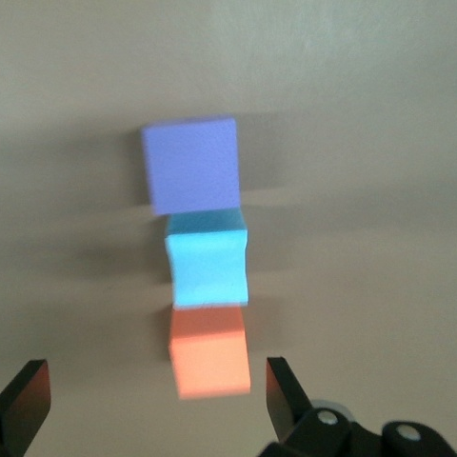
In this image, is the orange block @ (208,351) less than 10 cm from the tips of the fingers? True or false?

False

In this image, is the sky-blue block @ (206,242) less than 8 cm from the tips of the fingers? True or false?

False

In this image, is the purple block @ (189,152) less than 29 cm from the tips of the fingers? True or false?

True

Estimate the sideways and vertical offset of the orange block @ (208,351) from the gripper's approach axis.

3.4 cm right / 5.8 cm down

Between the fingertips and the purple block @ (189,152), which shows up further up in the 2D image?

The purple block @ (189,152)

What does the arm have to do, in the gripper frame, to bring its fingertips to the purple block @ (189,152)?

1.7 cm right / 10.1 cm up / 9.1 cm forward

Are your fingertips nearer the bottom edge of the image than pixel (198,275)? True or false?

True

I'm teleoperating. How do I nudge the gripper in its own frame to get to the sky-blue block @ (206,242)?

2.9 cm right / 3.8 cm up / 11.3 cm forward

